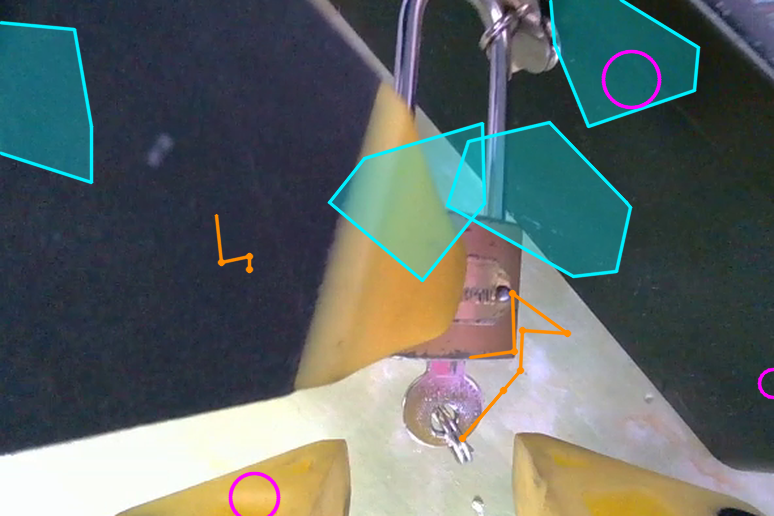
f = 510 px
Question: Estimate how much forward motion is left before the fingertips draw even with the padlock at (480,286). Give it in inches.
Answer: 0.4

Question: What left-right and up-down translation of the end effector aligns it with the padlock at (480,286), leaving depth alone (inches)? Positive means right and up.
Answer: [+0.3, +1.2]

